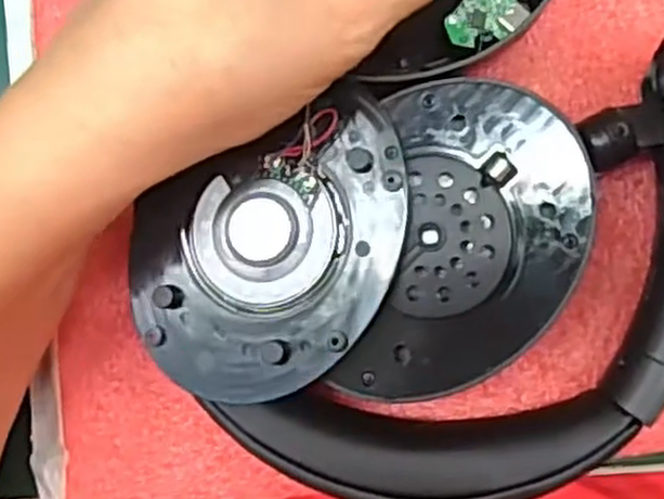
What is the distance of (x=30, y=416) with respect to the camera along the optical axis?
0.265m

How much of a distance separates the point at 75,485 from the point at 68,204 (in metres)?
0.111

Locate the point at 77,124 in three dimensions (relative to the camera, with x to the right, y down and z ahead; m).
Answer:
(-0.054, -0.027, 0.174)

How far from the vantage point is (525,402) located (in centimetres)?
24.1

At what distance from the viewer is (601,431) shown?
21.4 centimetres

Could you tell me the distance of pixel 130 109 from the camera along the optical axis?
17.2 cm

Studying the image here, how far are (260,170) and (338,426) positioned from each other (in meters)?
0.069

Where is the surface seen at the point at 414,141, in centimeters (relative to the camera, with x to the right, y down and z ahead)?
(2.2, -2.9, 21.6)

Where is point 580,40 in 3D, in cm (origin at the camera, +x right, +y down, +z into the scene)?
(7.4, -6.2, 23.9)

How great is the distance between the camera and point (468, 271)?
0.696ft

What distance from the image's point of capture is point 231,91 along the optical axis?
0.174m

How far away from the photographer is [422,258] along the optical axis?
0.703 ft

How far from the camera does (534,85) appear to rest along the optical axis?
0.240 meters

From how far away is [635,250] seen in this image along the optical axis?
0.781 ft
